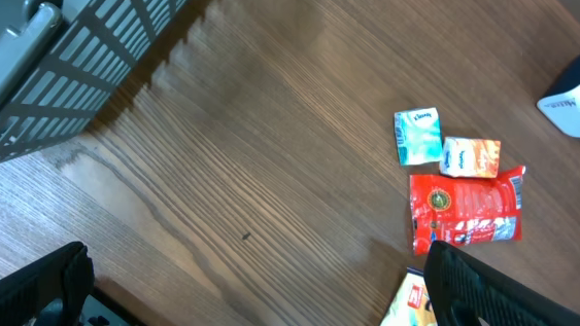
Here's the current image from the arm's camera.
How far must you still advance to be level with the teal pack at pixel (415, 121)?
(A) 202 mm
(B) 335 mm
B

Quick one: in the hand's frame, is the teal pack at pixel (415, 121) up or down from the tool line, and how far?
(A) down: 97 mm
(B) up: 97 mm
A

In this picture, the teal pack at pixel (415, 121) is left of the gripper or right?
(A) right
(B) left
A

